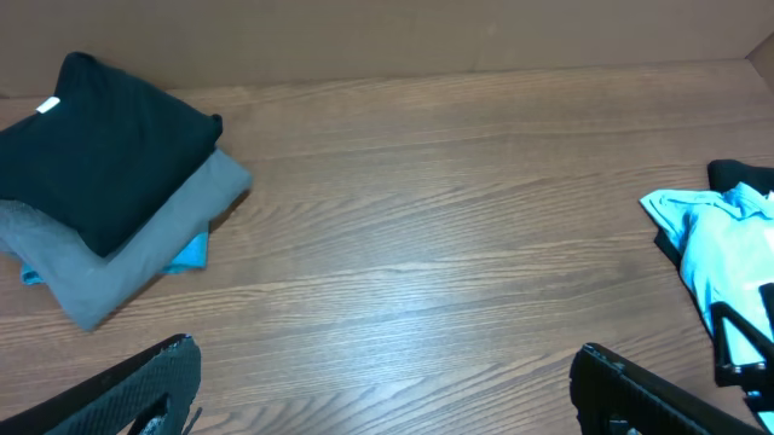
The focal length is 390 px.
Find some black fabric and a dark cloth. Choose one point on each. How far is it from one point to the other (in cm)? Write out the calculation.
Black fabric: at (103, 155), depth: about 48.4 cm
Dark cloth: at (729, 173), depth: about 73.4 cm
Offset across the image: about 99.9 cm
Depth offset = 73.4 - 48.4 = 25.0 cm
Distance = sqrt(offset across the image^2 + depth offset^2) = sqrt(99.9^2 + 25.0^2) = 103.0 cm
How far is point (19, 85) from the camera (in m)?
0.62
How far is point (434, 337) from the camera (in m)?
0.56
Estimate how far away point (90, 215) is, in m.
0.46
